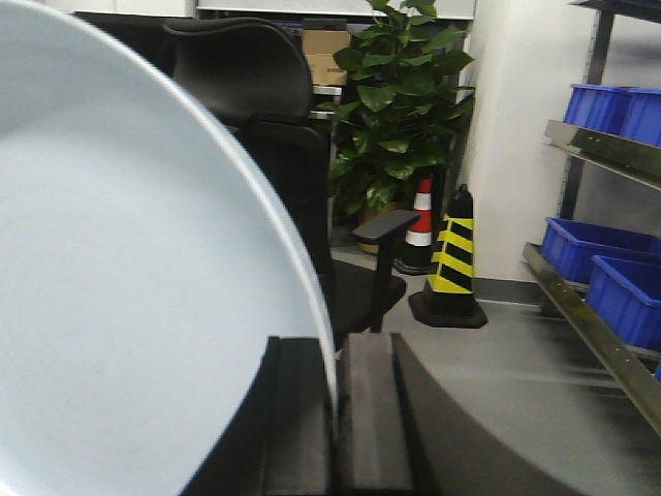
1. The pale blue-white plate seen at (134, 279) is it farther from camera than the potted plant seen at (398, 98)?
no
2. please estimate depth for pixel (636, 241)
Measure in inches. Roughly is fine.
That's 81 in.
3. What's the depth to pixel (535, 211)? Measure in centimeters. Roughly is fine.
Depth: 232 cm.
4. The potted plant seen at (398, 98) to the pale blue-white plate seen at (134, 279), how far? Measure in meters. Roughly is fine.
About 2.63 m.
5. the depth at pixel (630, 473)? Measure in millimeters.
Estimated at 1480 mm.
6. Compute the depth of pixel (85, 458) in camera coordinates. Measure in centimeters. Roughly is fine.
I'd say 15 cm.
